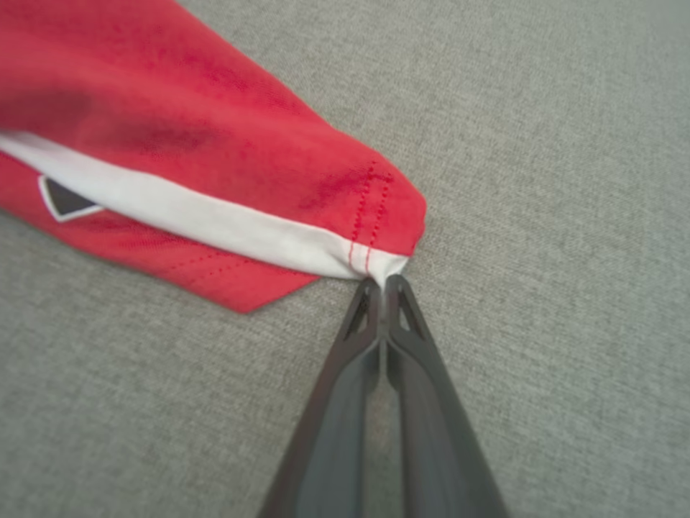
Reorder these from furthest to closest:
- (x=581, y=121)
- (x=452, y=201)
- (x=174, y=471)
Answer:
(x=581, y=121), (x=452, y=201), (x=174, y=471)

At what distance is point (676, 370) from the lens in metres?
0.098

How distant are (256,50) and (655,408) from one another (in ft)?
0.573

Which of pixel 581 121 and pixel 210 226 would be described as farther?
pixel 581 121

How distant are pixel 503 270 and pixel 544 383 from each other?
1.33 inches

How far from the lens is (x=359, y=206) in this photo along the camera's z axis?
99 millimetres

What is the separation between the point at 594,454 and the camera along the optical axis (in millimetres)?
89

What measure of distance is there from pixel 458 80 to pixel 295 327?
0.114 m

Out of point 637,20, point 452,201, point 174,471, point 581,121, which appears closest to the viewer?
point 174,471

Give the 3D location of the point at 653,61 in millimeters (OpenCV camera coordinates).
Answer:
(158, -102, 165)

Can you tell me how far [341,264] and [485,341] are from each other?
46mm

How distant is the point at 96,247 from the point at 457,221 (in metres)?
0.101

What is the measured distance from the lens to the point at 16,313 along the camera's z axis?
92 mm

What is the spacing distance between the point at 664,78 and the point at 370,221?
0.599 feet

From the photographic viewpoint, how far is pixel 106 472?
8.2cm

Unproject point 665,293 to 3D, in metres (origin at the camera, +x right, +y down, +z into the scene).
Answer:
(0.106, 0.012, 0.108)

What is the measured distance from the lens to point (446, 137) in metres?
0.124

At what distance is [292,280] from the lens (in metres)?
0.098

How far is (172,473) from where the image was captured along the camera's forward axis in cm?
8.3

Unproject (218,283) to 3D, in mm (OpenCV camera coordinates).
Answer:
(-33, 6, 95)

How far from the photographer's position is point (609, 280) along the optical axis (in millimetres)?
108

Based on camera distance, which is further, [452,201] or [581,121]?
[581,121]

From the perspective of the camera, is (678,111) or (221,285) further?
(678,111)
